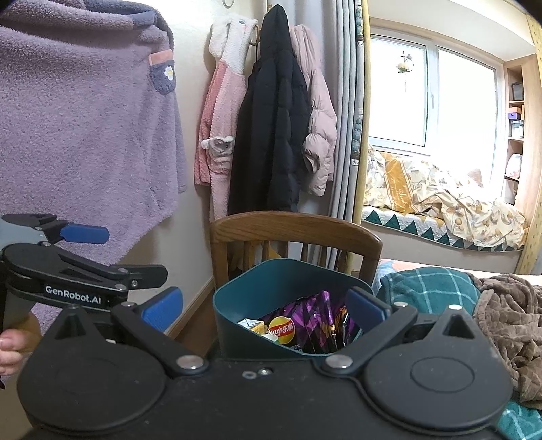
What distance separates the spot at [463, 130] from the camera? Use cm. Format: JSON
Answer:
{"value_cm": 172.3}
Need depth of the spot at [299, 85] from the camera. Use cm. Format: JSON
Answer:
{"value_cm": 100.0}
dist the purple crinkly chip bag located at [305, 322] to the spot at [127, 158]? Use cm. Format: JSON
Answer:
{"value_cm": 58.8}
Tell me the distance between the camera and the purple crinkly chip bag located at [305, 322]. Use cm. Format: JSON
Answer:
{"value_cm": 42.8}
